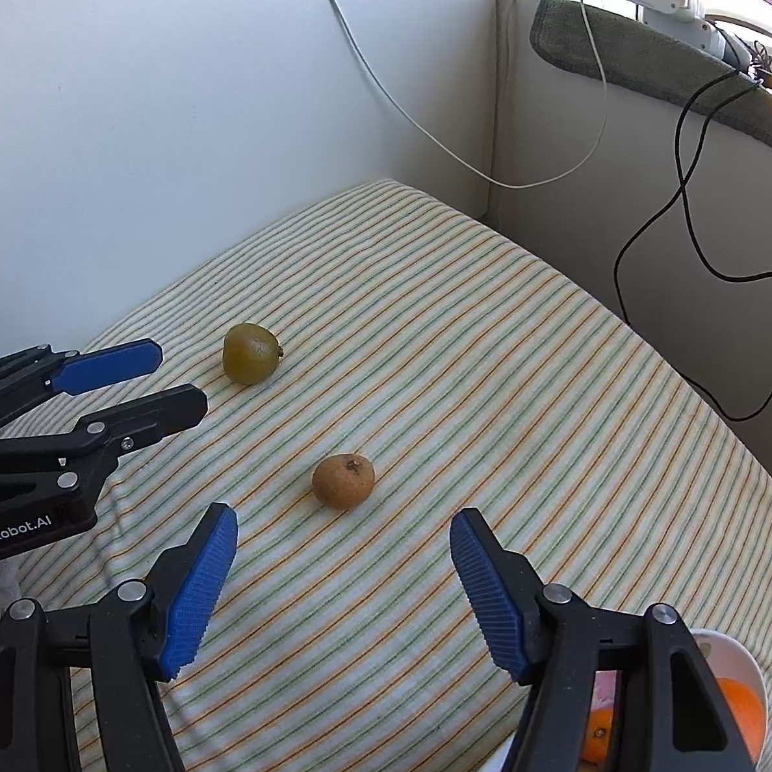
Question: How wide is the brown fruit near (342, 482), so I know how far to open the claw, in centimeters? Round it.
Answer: 3 centimeters

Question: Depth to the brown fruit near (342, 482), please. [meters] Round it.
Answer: 0.17 meters

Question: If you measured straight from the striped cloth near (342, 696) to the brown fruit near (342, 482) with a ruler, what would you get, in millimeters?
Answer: 94 millimeters

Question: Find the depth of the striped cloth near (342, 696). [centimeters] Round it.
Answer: 14 centimeters

